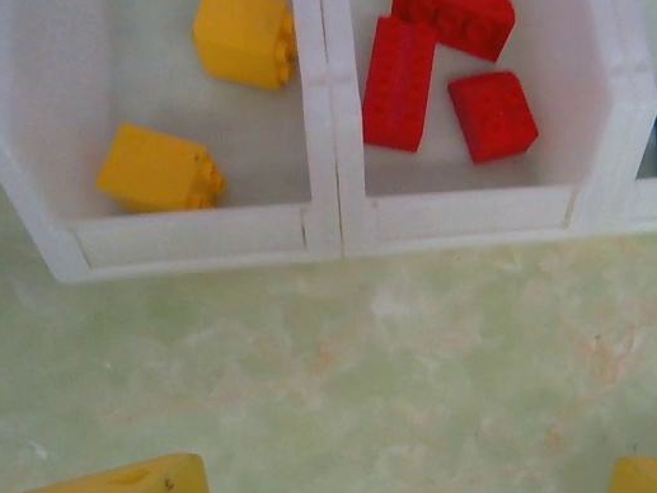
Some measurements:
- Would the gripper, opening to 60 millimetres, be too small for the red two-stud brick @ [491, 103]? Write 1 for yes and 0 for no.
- 0
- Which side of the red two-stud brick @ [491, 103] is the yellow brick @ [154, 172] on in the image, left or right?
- Left.
